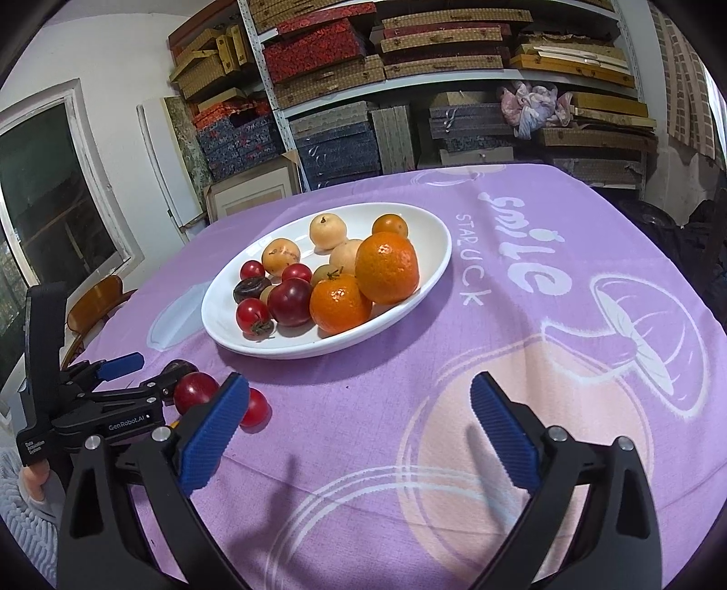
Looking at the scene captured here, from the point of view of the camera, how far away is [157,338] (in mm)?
308

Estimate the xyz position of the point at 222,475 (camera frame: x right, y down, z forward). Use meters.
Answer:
(-0.092, 0.119, 0.144)

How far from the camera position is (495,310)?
202 mm

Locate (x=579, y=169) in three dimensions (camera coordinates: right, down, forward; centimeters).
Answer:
(98.8, -58.6, 85.6)

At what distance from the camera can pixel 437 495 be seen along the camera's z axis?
0.112 meters

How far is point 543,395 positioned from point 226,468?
0.209 meters

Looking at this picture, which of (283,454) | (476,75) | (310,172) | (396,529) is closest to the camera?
(396,529)

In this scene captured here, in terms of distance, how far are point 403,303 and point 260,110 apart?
5.485ft

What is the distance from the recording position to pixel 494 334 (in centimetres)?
18.4

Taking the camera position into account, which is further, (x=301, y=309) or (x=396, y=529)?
(x=301, y=309)

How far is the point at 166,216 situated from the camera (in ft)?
4.068

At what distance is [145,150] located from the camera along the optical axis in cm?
102.5

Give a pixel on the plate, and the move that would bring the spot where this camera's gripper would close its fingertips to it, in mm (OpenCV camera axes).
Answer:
(317, 351), offset (-28, -2, 51)

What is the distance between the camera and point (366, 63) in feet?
2.945

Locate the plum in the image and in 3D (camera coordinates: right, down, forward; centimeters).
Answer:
(196,392), at (-11.8, 6.8, 16.9)

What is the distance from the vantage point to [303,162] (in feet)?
4.258

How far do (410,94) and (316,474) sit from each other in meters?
1.469

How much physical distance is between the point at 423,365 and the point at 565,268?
17.5cm

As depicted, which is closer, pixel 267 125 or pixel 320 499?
pixel 320 499
